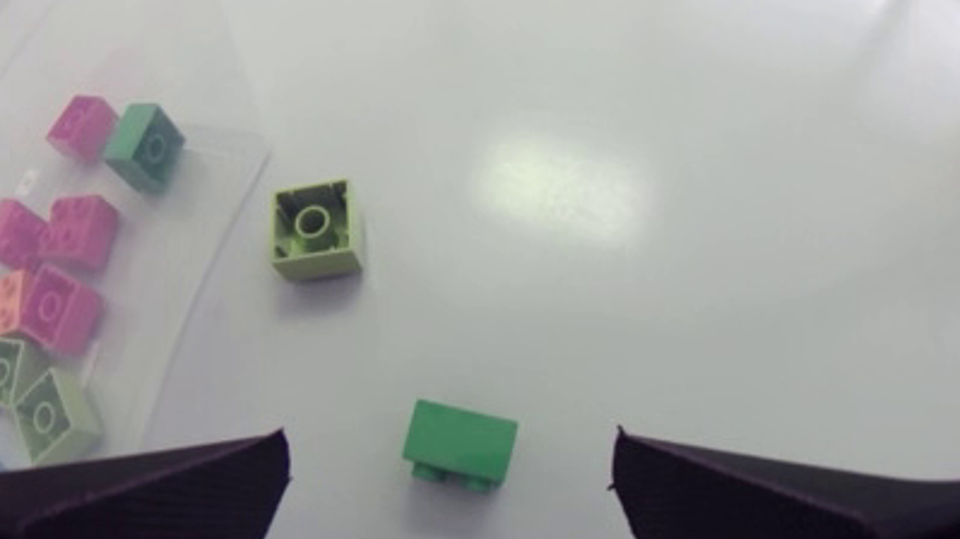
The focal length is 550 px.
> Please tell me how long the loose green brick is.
About 3 centimeters.
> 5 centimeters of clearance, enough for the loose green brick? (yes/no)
Yes.
